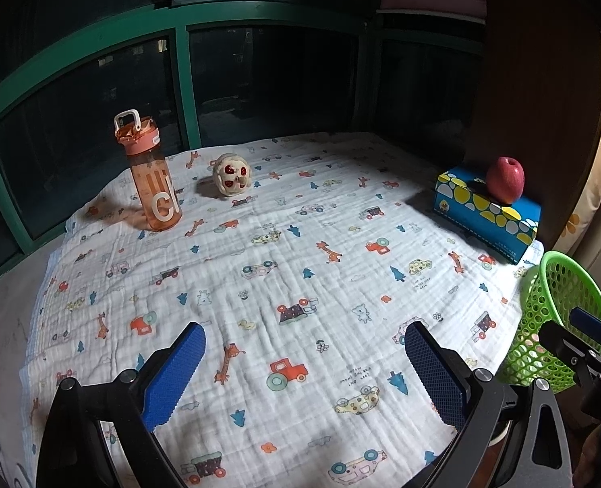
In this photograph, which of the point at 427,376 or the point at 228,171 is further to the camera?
the point at 228,171

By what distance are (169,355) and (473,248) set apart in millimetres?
475

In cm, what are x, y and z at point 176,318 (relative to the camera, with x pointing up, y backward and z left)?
(-9.6, -28.6, 16.3)

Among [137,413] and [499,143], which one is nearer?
[137,413]

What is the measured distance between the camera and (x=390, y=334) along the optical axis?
26.8cm

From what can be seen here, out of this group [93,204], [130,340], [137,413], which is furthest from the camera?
[93,204]

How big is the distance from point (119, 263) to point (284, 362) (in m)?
0.345

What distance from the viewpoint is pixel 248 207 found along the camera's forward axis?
1.563 ft

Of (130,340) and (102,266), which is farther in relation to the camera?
(102,266)

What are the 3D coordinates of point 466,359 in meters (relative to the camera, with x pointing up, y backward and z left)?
(-0.137, -0.225, -0.200)

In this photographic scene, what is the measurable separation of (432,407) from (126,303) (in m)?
0.423

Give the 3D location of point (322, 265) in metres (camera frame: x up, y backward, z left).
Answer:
(-0.031, -0.357, -0.031)

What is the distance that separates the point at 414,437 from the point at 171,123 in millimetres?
759

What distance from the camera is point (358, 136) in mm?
786

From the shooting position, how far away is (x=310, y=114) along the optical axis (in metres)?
0.740

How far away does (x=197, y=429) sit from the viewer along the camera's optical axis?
0.183m

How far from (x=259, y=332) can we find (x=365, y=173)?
47.0cm

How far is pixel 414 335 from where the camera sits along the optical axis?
0.096m

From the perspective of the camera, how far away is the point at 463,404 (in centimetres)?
5.2

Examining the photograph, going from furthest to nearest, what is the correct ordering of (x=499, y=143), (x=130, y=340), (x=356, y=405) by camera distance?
1. (x=499, y=143)
2. (x=130, y=340)
3. (x=356, y=405)

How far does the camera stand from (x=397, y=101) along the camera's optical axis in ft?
2.364

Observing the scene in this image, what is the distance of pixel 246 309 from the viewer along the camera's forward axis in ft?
0.987

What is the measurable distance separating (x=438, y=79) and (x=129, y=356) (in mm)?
958
